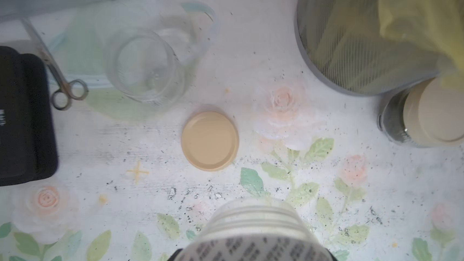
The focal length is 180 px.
**Question:** Straight-line check: does the loose tan lid lie within 30 cm of the fingertips?
A. No
B. Yes
**Answer:** B. Yes

**Question:** Does the gripper overshoot the closed jar with its fingertips when it advances 6 cm in its pointing direction?
A. No
B. Yes
**Answer:** A. No

**Question:** With the loose tan lid as the goal, is the required motion of the closed jar to the left or to the right in the image?
A. right
B. left
**Answer:** B. left

